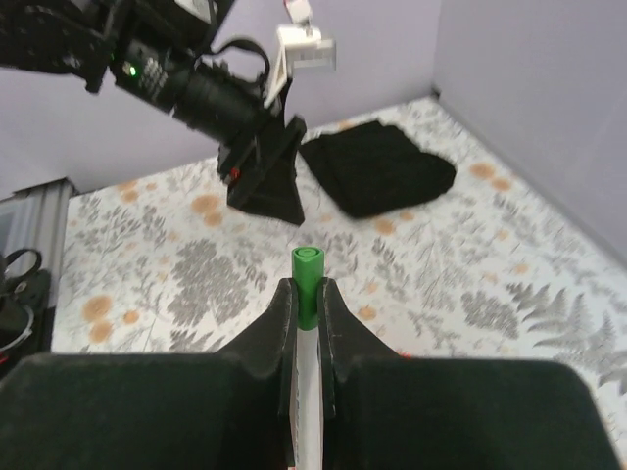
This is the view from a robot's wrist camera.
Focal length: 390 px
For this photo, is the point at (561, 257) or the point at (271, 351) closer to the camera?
point at (271, 351)
